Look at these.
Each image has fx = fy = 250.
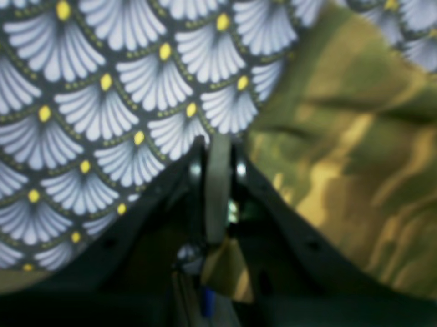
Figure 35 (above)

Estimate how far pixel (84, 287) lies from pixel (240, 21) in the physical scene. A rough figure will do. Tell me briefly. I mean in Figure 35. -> It comes to 0.11 metres.
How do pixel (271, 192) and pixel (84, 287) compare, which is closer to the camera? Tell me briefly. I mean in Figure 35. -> The closer one is pixel (84, 287).
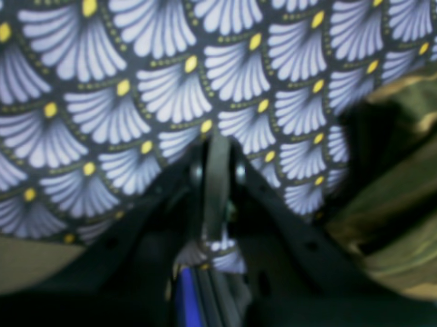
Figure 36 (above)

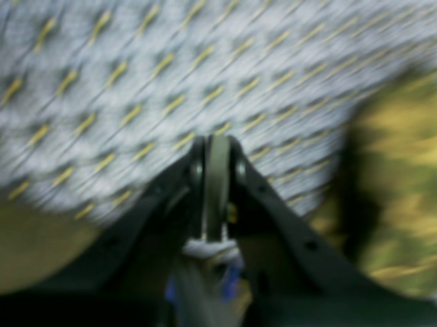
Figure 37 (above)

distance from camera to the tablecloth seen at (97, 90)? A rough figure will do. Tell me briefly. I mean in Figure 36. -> It's roughly 0.09 metres from the lens.
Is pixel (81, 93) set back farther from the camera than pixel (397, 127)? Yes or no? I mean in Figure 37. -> no
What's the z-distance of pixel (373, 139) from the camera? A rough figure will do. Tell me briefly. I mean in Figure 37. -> It's about 0.21 metres away.
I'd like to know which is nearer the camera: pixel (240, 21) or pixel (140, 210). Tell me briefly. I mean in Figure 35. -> Closer: pixel (140, 210)
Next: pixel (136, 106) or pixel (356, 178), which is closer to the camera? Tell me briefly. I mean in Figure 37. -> Pixel (136, 106) is nearer the lens.
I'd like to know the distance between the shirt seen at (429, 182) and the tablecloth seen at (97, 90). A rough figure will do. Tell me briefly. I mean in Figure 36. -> Best guess: 0.16 metres.
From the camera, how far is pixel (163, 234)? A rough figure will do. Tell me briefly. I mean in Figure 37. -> That's 0.08 metres.
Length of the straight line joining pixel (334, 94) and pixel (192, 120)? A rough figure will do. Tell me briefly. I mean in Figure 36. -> 0.07 metres
